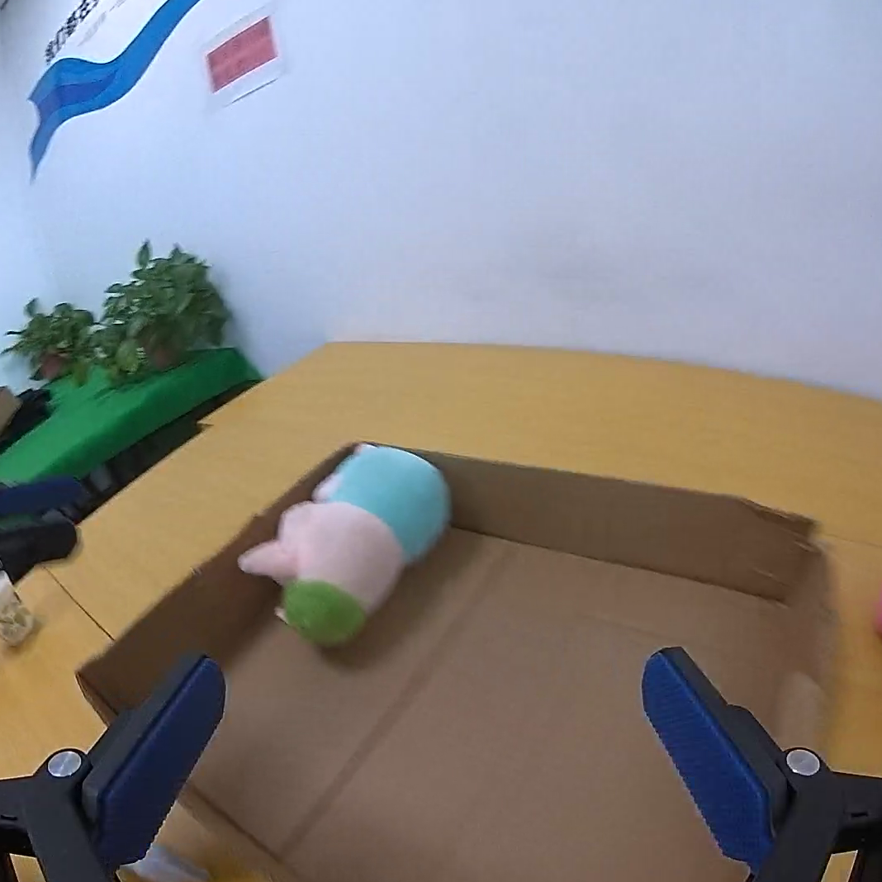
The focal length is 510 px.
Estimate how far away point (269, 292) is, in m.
1.14
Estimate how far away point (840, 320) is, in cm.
56.2
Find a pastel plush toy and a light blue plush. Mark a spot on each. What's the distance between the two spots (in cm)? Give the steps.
Pastel plush toy: pixel (340, 552), depth ≈ 38.9 cm
Light blue plush: pixel (395, 485), depth ≈ 43.3 cm
Offset across the image ≈ 6.7 cm
Depth offset = 43.3 - 38.9 = 4.4 cm
Total distance = √(offset across the image² + depth offset²) = √(6.7² + 4.4²) = 8.0 cm
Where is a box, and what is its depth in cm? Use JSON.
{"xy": [460, 783], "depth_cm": 29.6}
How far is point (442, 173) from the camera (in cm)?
76.6
